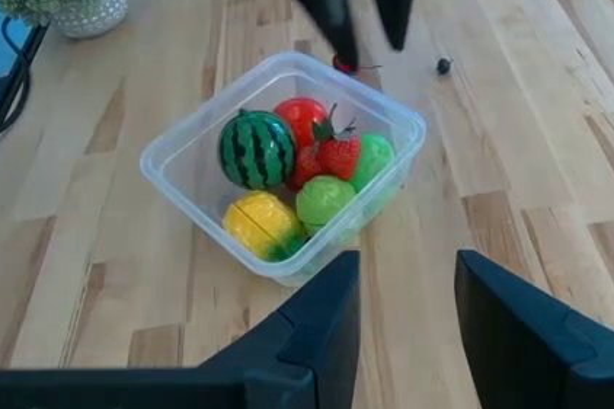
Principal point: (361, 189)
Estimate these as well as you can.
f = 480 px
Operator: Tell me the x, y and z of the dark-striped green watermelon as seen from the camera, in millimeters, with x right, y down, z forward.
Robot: (-89, -35, 369)
